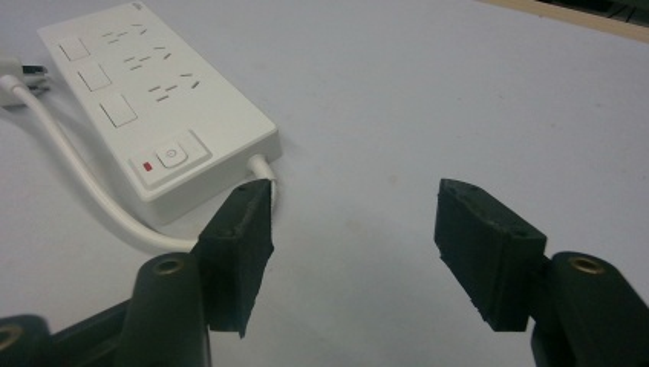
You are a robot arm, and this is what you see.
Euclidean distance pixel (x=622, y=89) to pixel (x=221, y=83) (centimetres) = 32
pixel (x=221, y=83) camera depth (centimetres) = 22
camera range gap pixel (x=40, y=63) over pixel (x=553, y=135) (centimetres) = 4
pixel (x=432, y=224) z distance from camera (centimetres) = 19
